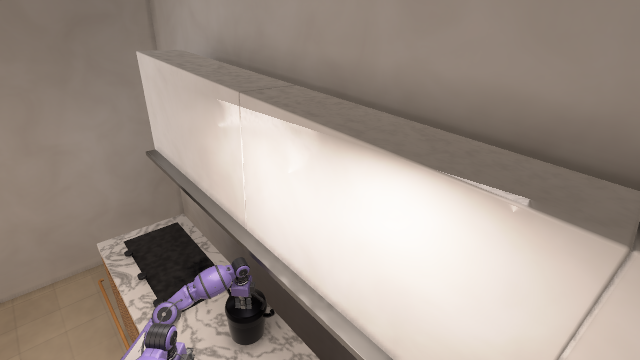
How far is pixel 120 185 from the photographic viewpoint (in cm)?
320.8

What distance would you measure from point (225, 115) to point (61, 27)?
212.7 cm

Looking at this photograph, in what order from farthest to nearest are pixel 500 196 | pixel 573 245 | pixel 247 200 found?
pixel 247 200 → pixel 500 196 → pixel 573 245

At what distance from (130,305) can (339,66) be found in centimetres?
179.7

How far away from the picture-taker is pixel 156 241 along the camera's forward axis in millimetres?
2389

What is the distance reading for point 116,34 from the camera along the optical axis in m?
2.72

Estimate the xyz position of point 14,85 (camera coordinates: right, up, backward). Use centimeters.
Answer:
(-230.3, 71.2, -240.8)

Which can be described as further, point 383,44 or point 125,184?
point 125,184

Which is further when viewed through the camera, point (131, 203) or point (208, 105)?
point (131, 203)

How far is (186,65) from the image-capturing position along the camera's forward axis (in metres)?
1.66

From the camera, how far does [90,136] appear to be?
9.415 ft

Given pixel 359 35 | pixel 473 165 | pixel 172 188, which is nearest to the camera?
pixel 473 165

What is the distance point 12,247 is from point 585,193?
3.91 metres

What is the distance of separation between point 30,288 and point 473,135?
3950 millimetres

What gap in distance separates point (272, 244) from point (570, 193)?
41.77 inches

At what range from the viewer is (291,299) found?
7.938 ft

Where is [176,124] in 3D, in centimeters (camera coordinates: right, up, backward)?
(-82.7, 32.0, -184.1)

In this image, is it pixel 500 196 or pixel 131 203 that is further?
pixel 131 203

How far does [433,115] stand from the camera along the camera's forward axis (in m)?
1.17

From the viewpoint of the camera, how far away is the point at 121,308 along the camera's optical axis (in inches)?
89.04

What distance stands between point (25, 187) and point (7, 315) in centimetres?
114.9

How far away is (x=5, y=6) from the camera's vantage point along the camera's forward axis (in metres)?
2.23

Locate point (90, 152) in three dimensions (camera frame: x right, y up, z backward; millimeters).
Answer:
(-2096, 251, -2918)
